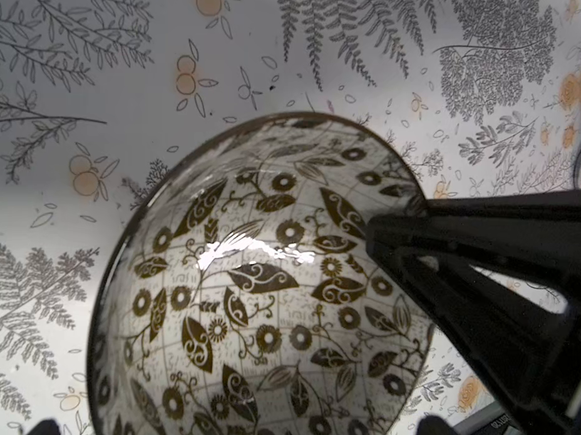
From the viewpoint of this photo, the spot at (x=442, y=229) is 5 in away.
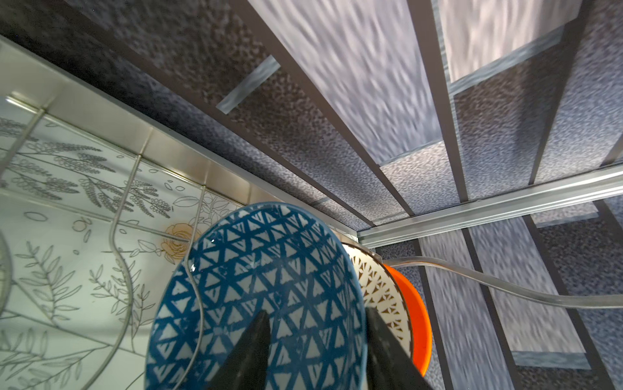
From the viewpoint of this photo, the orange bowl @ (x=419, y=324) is 8 in away.
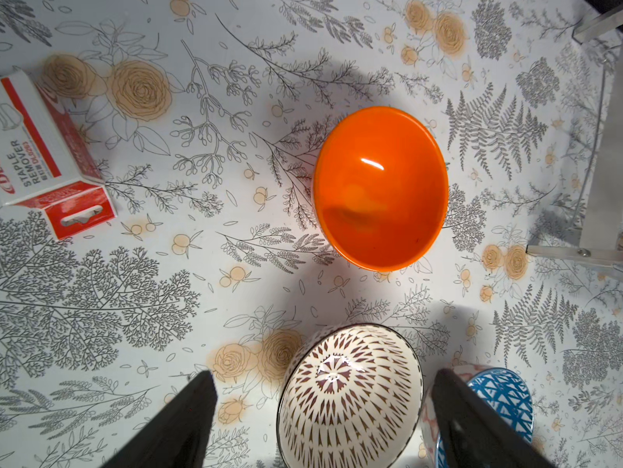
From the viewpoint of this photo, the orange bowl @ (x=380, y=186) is 9 in away.
